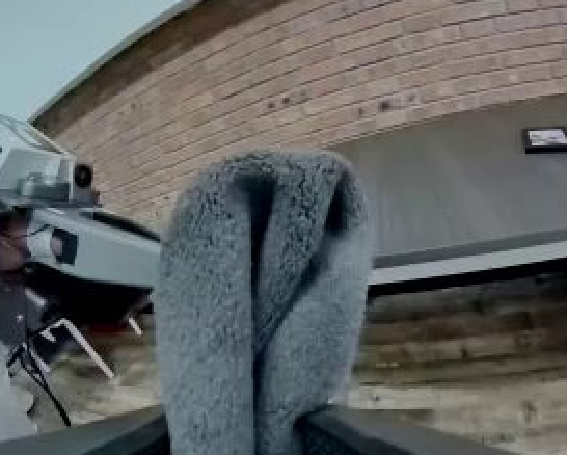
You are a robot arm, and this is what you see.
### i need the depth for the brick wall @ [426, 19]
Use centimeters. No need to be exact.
95 cm

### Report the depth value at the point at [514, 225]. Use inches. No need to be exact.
18 in

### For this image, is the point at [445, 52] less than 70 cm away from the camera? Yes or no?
No

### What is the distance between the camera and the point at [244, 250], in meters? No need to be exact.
0.07 m

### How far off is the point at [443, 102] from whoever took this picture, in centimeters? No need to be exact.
105 cm

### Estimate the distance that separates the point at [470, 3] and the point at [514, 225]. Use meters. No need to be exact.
0.90 m

